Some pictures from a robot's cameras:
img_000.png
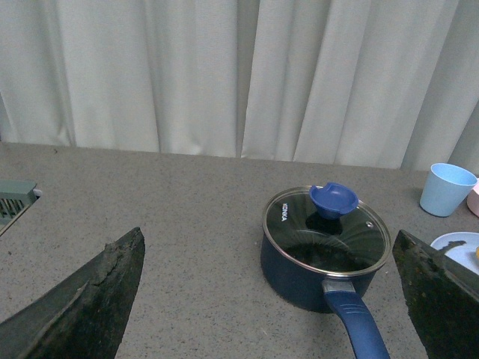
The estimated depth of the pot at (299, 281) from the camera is 35.6 centimeters.
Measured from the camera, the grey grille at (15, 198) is 56.6 centimeters away.
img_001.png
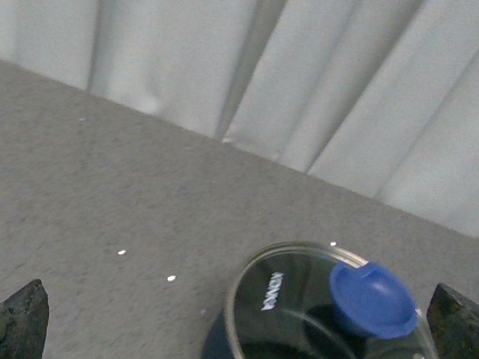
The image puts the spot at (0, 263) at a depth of 36.8 centimeters.
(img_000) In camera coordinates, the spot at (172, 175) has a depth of 64.2 centimeters.
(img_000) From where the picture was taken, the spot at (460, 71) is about 61.0 centimeters away.
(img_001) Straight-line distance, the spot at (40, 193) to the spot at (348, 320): 32.3 centimeters.
